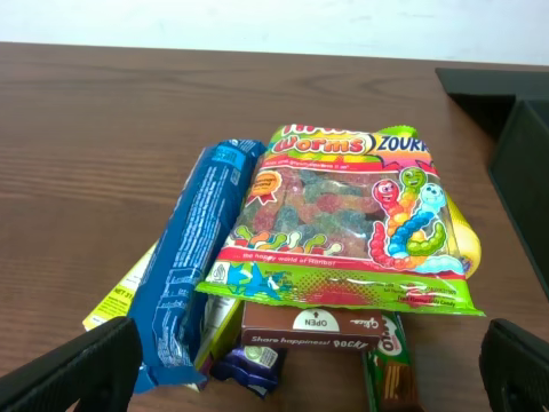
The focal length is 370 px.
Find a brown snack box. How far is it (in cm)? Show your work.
Pixel: (278, 326)
Edges: (243, 323), (382, 332)
Size in pixels = sqrt((382 - 243)**2 + (332 - 323)**2) = 139 px
True size ~ 7.3 cm
Distance from the camera = focal length * true size / size in pixels = 370 * 7.3 / 139 = 19.4 cm
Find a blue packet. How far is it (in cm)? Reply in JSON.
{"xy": [166, 308], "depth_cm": 18.3}
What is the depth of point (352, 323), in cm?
19.4
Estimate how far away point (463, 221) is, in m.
0.25
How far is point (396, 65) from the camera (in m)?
0.55
